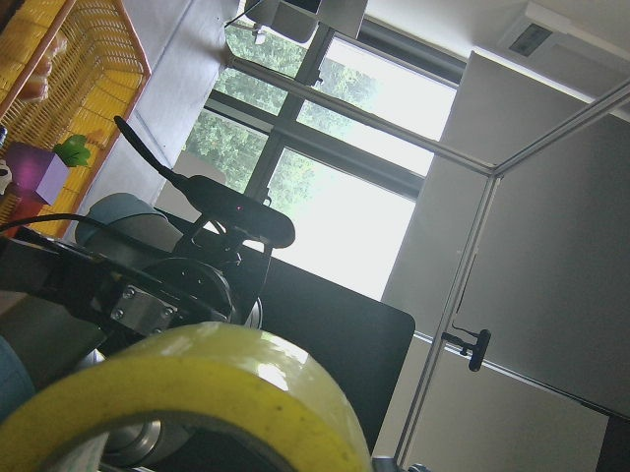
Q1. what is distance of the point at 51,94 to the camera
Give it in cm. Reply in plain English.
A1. The range from the camera to the point at 51,94 is 66.3 cm.

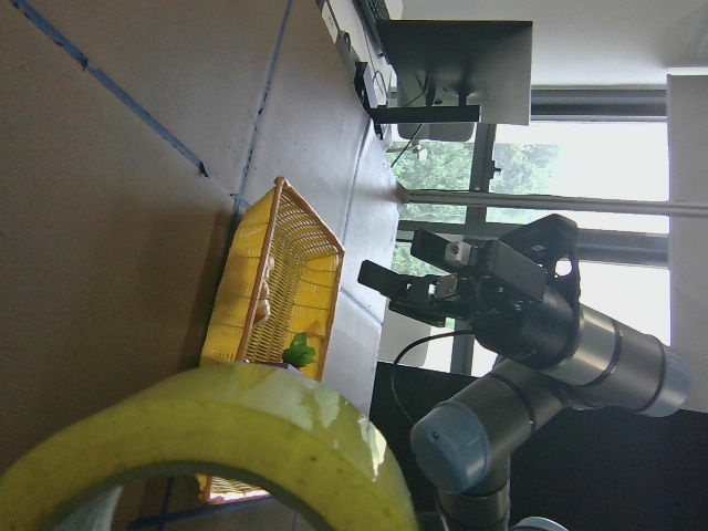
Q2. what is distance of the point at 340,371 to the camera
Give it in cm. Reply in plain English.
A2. The range from the camera to the point at 340,371 is 114.1 cm.

